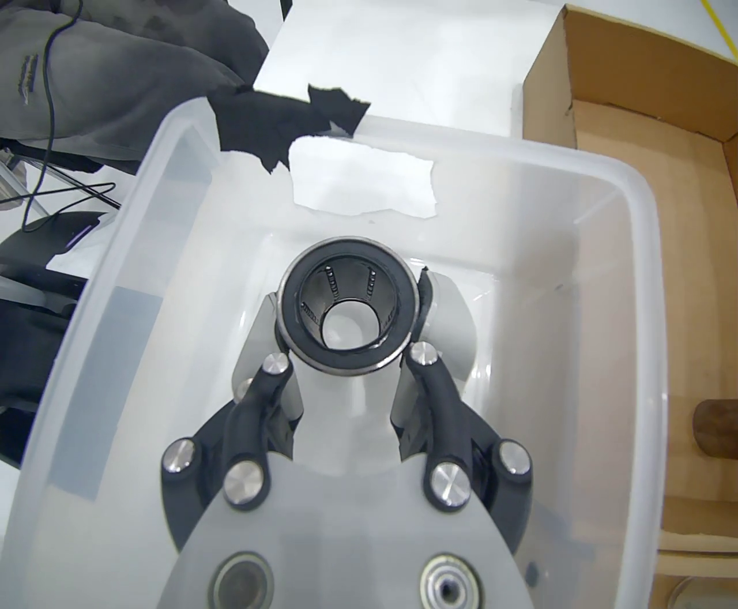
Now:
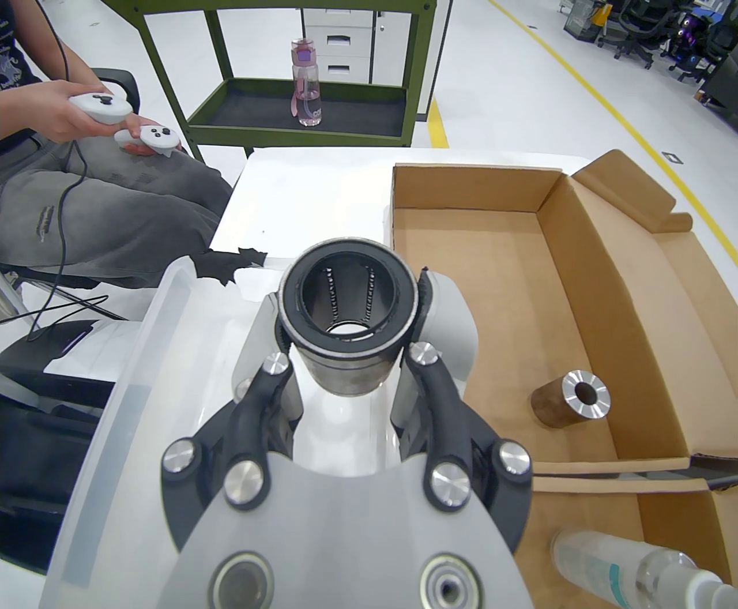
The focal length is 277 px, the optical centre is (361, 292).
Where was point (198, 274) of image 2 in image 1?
[223, 143]
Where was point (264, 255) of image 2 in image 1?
[362, 107]
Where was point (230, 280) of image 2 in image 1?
[282, 161]
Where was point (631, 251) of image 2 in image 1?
out of view
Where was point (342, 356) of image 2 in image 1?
moved
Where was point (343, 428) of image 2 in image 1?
hidden
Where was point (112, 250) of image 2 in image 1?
[112, 120]
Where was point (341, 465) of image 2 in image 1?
hidden
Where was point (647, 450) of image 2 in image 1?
out of view
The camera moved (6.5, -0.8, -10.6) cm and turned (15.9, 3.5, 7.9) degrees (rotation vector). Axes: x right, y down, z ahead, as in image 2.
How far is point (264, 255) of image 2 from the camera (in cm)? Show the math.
Same point in image 1: (362, 107)
Lens distortion: small
Without the rotation = (362, 107) rotated by (-15.9, -3.5, -7.9) degrees = (329, 205)
Disparity in x = 329 - 264 = 65 px
Pixels from centre = 329 - 361 = -32 px
Depth = (focal length * move right - pixels from centre * move ahead) / disparity = (277 * 6.5 - (-32) * (-10.6)) / 65 = (1800.5 - 339.2) / 65 = 1461.3 / 65 = 22.5 cm
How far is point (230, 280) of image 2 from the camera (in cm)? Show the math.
Same point in image 1: (282, 161)
Lens distortion: small
Without the rotation = (282, 161) rotated by (-15.9, -3.5, -7.9) degrees = (259, 256)
Disparity in x = 259 - 230 = 29 px
Pixels from centre = 259 - 361 = -102 px
Depth = (focal length * move right - pixels from centre * move ahead) / disparity = (277 * 6.5 - (-102) * (-10.6)) / 29 = (1800.5 - 1081.2) / 29 = 719.3 / 29 = 24.8 cm
